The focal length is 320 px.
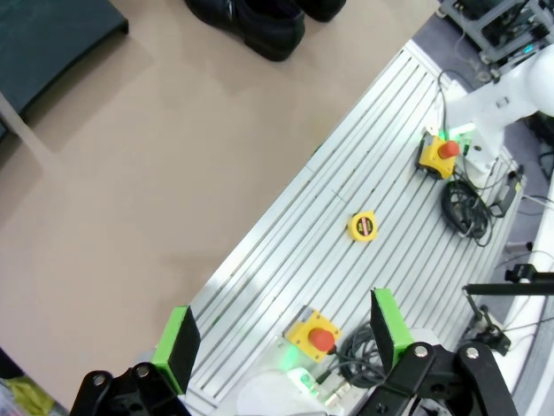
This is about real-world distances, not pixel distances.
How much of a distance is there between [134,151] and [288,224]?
0.318 metres

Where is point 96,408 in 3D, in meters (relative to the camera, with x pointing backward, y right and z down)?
(-0.073, -0.055, 0.061)

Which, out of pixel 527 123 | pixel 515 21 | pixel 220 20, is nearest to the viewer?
pixel 220 20

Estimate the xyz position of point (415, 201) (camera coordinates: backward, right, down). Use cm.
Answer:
(-70.3, 32.2, -1.6)

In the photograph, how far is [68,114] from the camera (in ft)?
1.334

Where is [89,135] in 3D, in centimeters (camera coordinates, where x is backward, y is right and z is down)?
(-41.3, -27.7, -10.8)

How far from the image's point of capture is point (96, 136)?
416mm

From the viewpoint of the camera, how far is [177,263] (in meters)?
0.425

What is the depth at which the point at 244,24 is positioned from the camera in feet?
1.441

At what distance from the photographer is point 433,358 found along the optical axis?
0.088 m

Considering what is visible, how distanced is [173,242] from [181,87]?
0.237 meters

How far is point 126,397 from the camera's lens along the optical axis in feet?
0.276

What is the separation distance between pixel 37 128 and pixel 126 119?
6.04 inches

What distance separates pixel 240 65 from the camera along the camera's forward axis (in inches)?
19.22

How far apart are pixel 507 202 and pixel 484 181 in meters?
0.103

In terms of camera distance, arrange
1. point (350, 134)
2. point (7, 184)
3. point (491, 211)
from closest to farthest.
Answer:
1. point (7, 184)
2. point (350, 134)
3. point (491, 211)

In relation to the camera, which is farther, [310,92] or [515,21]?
[515,21]

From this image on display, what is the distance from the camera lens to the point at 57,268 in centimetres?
37.7

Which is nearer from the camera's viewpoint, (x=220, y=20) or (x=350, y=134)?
(x=220, y=20)

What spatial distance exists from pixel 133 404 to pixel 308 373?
1.776 ft

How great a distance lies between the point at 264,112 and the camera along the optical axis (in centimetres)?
48.7

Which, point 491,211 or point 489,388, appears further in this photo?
point 491,211

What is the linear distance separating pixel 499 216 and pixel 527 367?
44.9 centimetres
